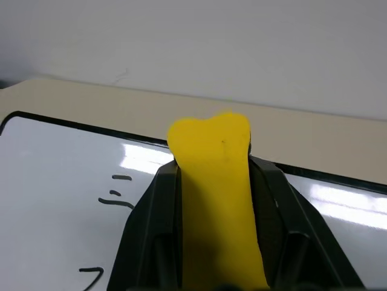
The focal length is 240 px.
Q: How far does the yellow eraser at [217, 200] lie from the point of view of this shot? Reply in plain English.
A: Seen from the camera, the yellow eraser at [217, 200] lies at a depth of 86mm.
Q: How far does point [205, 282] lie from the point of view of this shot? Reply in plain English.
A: Seen from the camera, point [205, 282] lies at a depth of 77mm.
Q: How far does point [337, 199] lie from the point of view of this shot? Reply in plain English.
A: Seen from the camera, point [337, 199] lies at a depth of 121mm.
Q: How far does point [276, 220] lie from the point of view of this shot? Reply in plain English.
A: Seen from the camera, point [276, 220] lies at a depth of 67mm.
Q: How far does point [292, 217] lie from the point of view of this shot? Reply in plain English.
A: Seen from the camera, point [292, 217] lies at a depth of 64mm.
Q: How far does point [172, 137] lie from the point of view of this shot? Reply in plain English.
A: Seen from the camera, point [172, 137] lies at a depth of 93mm.
